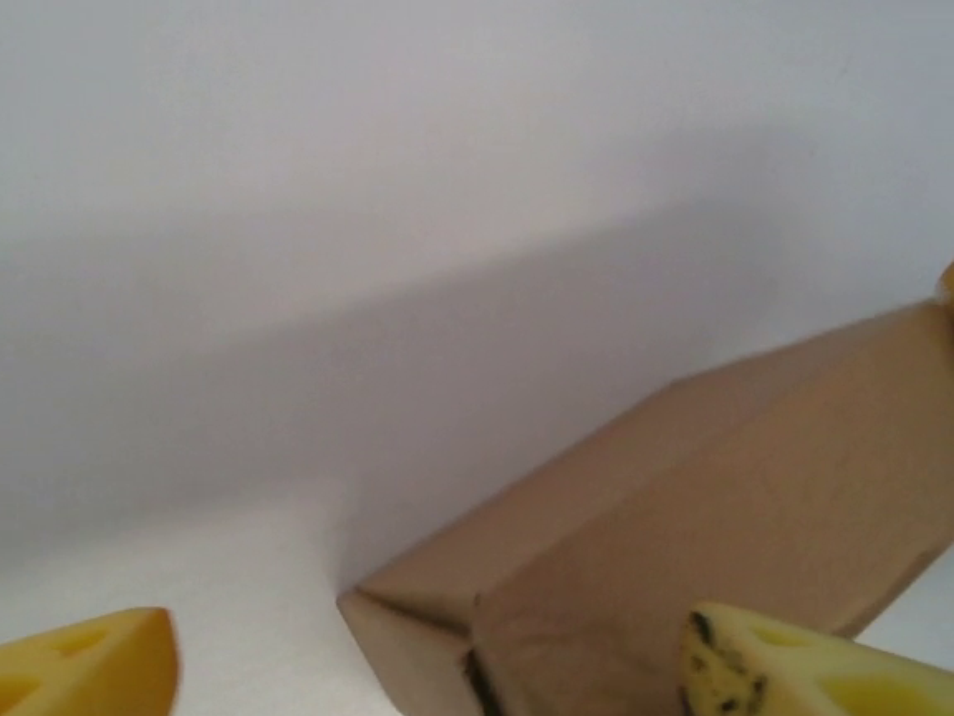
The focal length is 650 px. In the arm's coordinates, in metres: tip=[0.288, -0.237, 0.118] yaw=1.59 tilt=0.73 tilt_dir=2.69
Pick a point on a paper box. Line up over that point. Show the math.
Paper box: at (779, 484)
Spot straight below the gripper: (296, 577)
Gap right in the image: about 0.078 m
Gap up in the image: about 0.023 m
Image right, in the arm's axes = (cos(yaw), sin(yaw)) = (cos(1.59), sin(1.59)) = (-0.019, 1.000)
Image up, in the arm's axes = (-sin(yaw), cos(yaw)) = (-1.000, -0.019)
Move = gap right * image right + gap up * image up = 0.078 * (-0.019, 1.000) + 0.023 * (-1.000, -0.019) = (-0.024, 0.078) m
Target = tip + move = (0.288, -0.237) + (-0.024, 0.078) = (0.264, -0.159) m
Distance to move = sqrt((-0.024)^2 + 0.078^2) = 0.082 m
Lined up to begin with (within 0.02 m)? 0.082 >= 0.02, so no
